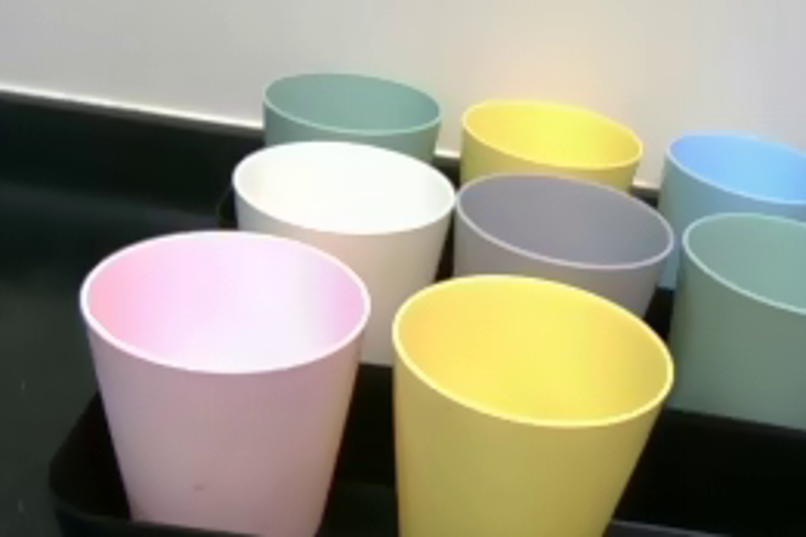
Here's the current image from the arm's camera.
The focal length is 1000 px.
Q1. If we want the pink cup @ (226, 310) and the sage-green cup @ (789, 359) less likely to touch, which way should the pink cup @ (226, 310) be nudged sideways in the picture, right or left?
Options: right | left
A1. left

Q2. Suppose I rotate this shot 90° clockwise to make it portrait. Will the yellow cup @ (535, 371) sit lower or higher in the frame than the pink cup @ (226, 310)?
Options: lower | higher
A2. lower

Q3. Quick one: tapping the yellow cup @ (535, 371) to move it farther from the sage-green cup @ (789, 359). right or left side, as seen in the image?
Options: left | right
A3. right

